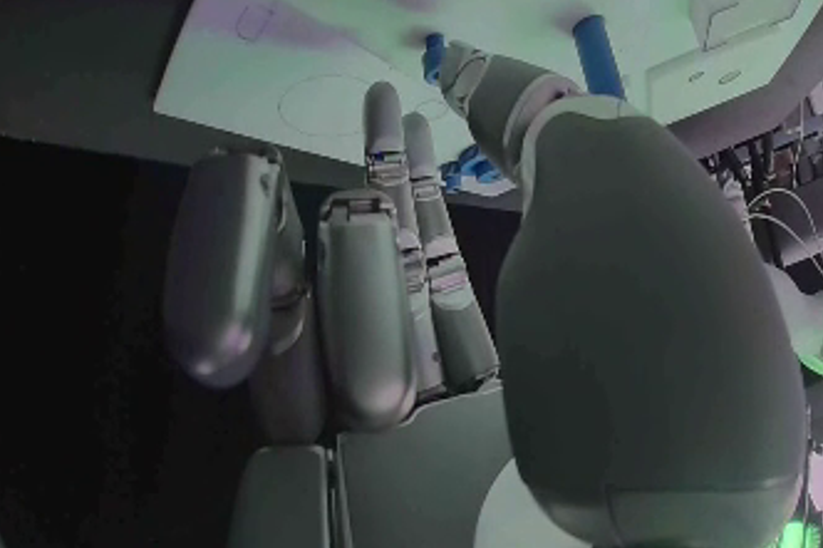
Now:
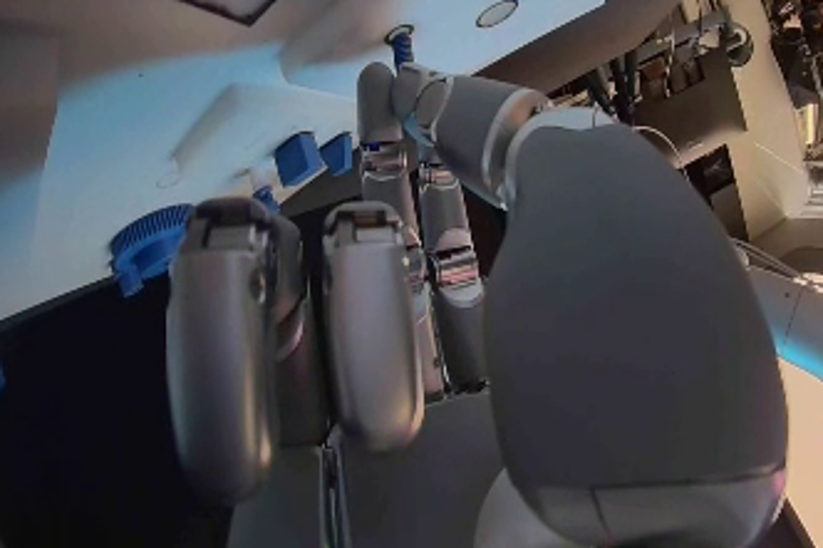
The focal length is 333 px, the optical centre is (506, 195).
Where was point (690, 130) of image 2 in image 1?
[813, 223]
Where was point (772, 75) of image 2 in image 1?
out of view
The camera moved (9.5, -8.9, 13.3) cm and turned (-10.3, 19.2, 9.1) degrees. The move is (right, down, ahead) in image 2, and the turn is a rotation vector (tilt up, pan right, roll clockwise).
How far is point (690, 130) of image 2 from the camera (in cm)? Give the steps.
Match in image 1: (813, 223)
Lens distortion: too large to triangulate
Estimated depth ~ 135.2 cm
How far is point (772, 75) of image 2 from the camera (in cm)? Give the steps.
Match in image 1: out of view, so can't triangulate
Estimated depth ~ 238.2 cm
